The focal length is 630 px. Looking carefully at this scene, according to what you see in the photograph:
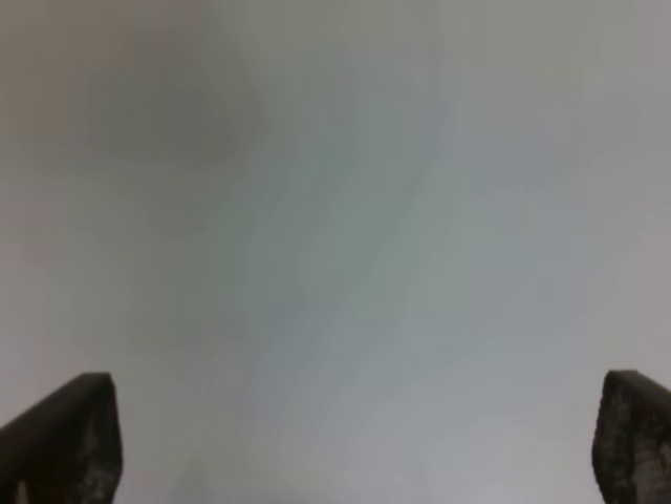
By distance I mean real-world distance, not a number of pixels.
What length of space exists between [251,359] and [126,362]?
5.5 cm

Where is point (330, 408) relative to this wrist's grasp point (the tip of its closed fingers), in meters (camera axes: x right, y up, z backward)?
(-0.006, -0.039, -0.170)

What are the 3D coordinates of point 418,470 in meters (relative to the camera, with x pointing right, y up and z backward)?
(0.039, -0.098, -0.291)

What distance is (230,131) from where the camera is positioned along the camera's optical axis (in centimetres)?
28.9

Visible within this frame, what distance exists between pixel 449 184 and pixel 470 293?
52 mm

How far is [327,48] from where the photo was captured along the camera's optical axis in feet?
0.960

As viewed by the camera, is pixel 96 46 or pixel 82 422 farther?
pixel 96 46

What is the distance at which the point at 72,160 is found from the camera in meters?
0.284

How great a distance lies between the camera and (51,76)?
0.284 metres

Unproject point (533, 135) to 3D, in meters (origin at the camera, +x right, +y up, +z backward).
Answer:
(0.094, 0.056, -0.299)

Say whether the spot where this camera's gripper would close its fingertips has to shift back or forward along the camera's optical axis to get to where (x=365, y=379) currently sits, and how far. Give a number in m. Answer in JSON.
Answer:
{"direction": "forward", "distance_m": 0.171}

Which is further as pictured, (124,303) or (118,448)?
(124,303)

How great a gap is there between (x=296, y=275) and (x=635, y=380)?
0.193m

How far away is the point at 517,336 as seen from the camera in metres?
0.296

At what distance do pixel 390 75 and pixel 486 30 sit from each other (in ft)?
0.164

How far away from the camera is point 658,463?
3.88 inches

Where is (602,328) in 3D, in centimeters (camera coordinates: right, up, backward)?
(12.6, -3.4, -29.9)

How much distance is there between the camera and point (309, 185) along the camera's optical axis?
29.1 cm

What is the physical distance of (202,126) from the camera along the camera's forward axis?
288 millimetres

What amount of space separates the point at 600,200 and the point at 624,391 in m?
0.213

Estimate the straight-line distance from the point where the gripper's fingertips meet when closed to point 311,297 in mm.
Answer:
171

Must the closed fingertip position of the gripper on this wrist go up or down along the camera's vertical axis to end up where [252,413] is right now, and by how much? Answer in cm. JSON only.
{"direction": "down", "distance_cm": 4.0}

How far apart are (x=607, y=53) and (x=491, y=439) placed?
0.189 m

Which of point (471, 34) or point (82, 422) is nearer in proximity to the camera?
point (82, 422)

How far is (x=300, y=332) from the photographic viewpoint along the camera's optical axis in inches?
11.38
